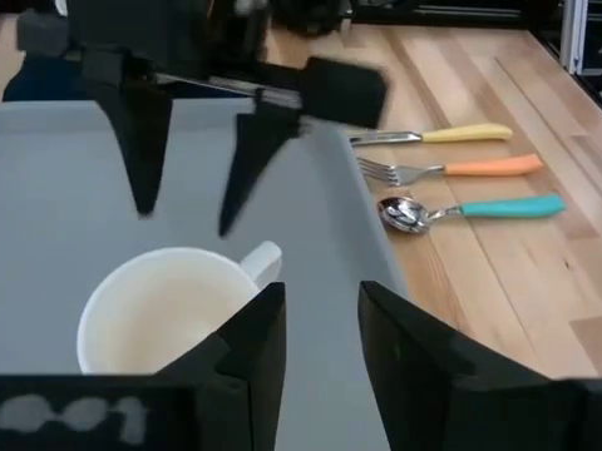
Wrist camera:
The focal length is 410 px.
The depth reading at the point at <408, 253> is 35 centimeters.
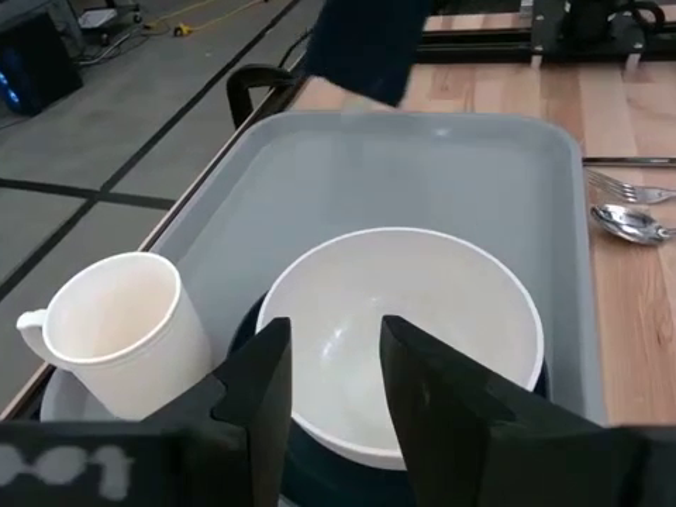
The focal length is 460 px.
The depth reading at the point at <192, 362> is 29 centimeters.
